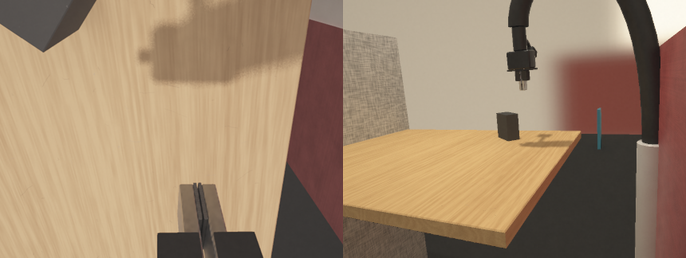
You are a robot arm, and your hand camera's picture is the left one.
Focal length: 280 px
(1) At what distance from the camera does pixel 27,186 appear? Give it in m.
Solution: 0.380
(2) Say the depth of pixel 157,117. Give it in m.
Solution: 0.338
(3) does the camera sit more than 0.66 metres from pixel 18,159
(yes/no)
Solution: no
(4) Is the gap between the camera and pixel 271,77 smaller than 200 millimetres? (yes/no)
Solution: no
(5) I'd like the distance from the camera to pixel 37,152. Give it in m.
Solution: 0.356
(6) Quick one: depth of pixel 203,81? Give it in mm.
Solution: 319
